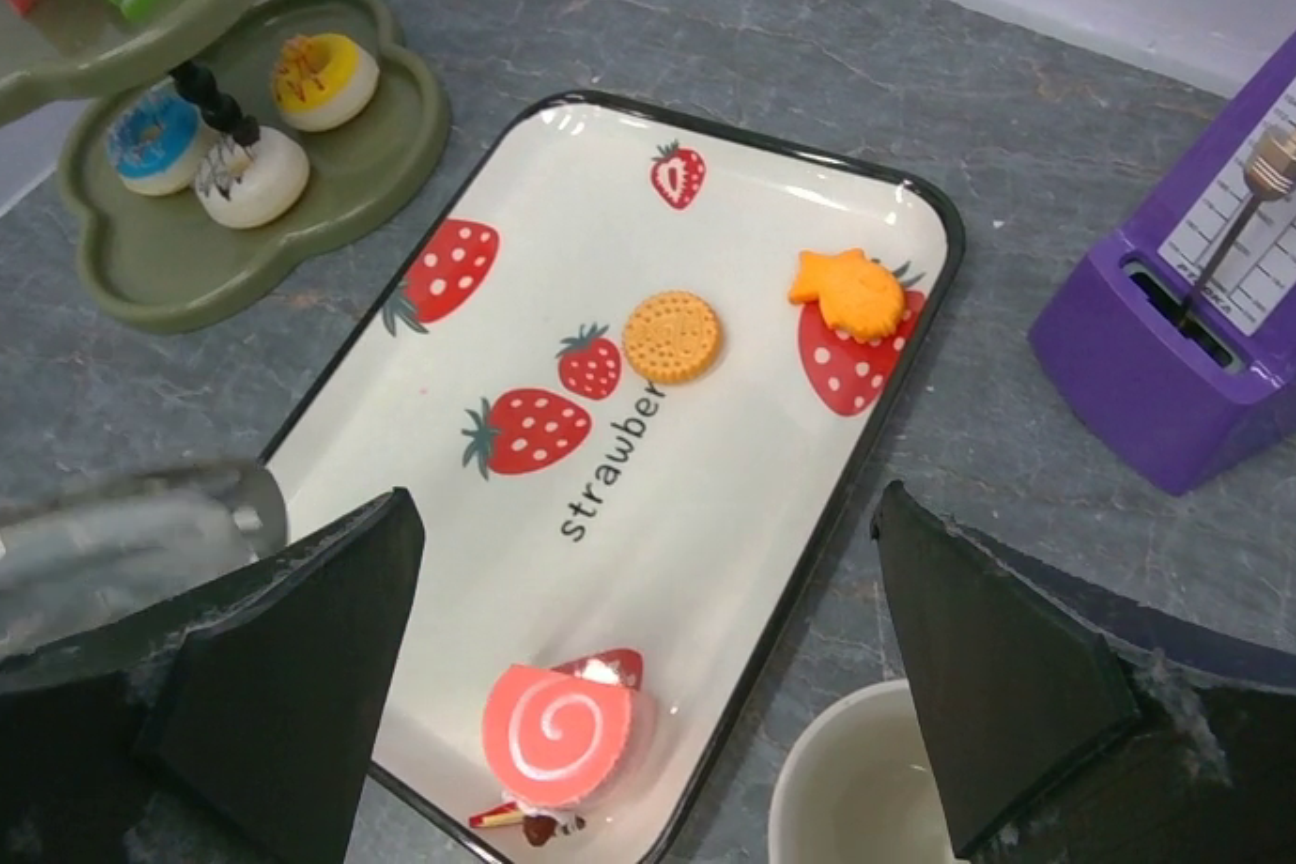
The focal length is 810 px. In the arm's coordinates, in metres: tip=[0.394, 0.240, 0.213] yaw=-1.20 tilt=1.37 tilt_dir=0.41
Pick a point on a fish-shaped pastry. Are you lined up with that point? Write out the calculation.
Fish-shaped pastry: at (855, 290)
Spot straight below the gripper: (738, 680)
Gap right in the image: about 0.062 m
Gap up in the image: about 0.167 m
Image right, in the arm's axes = (cos(yaw), sin(yaw)) = (cos(-1.20), sin(-1.20)) = (0.362, -0.932)
Image up, in the arm's axes = (-sin(yaw), cos(yaw)) = (0.932, 0.362)
Move = gap right * image right + gap up * image up = 0.062 * (0.362, -0.932) + 0.167 * (0.932, 0.362) = (0.178, 0.003) m
Target = tip + move = (0.394, 0.240) + (0.178, 0.003) = (0.572, 0.243) m
Length of the move = sqrt(0.178^2 + 0.003^2) = 0.178 m
Lined up (within 0.02 m)? 0.178 >= 0.02, so no
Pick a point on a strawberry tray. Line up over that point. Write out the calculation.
Strawberry tray: at (628, 502)
Spot straight below the gripper: (738, 680)
Gap right in the image: about -0.047 m
Gap up in the image: about 0.081 m
Image right, in the arm's axes = (cos(yaw), sin(yaw)) = (cos(-1.20), sin(-1.20)) = (0.362, -0.932)
Image up, in the arm's axes = (-sin(yaw), cos(yaw)) = (0.932, 0.362)
Move = gap right * image right + gap up * image up = -0.047 * (0.362, -0.932) + 0.081 * (0.932, 0.362) = (0.058, 0.073) m
Target = tip + move = (0.394, 0.240) + (0.058, 0.073) = (0.452, 0.313) m
Length of the move = sqrt(0.058^2 + 0.073^2) = 0.093 m
Already lined up (within 0.02 m)? 0.093 >= 0.02, so no
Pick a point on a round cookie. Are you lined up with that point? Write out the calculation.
Round cookie: at (673, 337)
Spot straight below the gripper: (738, 680)
Gap right in the image: about -0.024 m
Gap up in the image: about 0.157 m
Image right, in the arm's axes = (cos(yaw), sin(yaw)) = (cos(-1.20), sin(-1.20)) = (0.362, -0.932)
Image up, in the arm's axes = (-sin(yaw), cos(yaw)) = (0.932, 0.362)
Move = gap right * image right + gap up * image up = -0.024 * (0.362, -0.932) + 0.157 * (0.932, 0.362) = (0.138, 0.079) m
Target = tip + move = (0.394, 0.240) + (0.138, 0.079) = (0.532, 0.319) m
Length of the move = sqrt(0.138^2 + 0.079^2) = 0.159 m
Lined up (within 0.02 m)? 0.159 >= 0.02, so no
